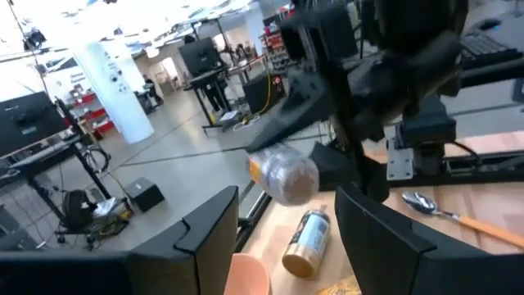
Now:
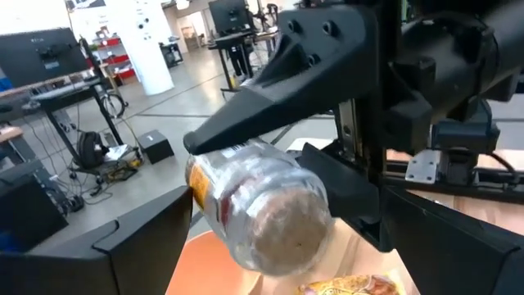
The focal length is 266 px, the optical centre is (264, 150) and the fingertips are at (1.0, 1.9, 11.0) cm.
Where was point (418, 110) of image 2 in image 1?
[367, 118]
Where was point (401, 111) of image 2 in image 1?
[358, 119]
